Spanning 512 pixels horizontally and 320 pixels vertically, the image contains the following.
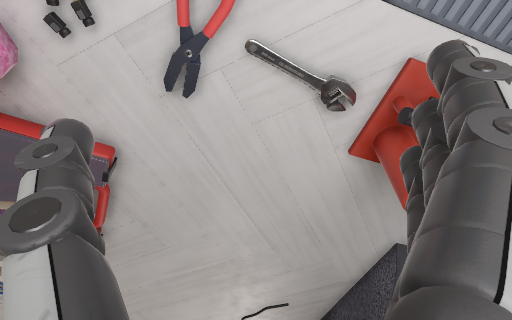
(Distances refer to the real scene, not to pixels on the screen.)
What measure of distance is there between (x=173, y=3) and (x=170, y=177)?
1.108 ft

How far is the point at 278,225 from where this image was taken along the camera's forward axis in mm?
769

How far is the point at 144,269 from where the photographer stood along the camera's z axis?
0.877m

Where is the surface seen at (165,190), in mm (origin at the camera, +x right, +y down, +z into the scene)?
(-194, 65, 694)

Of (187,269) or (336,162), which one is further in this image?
(187,269)

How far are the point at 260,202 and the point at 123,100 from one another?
1.143 feet

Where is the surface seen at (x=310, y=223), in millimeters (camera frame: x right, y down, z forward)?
(129, 150, 765)

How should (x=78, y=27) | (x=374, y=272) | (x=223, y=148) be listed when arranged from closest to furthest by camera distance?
(x=78, y=27), (x=223, y=148), (x=374, y=272)

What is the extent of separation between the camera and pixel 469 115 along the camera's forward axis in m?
0.074

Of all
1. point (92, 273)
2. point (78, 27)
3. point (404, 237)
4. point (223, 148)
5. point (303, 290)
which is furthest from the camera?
point (303, 290)

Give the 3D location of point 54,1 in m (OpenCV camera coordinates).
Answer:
(-0.280, -0.220, 0.450)

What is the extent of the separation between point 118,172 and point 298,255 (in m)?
0.486

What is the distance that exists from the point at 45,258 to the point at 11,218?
0.81 inches

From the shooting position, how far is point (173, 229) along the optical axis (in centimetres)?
77.4

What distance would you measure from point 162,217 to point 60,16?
444 millimetres

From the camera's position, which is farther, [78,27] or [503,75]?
[78,27]

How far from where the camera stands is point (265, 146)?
2.047 ft

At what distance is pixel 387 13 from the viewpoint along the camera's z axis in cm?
47.5

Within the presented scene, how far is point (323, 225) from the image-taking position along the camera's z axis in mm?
770

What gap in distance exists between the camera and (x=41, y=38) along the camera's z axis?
0.493m

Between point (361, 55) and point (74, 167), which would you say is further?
point (361, 55)

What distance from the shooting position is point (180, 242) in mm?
806

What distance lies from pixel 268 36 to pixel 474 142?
46.6 cm
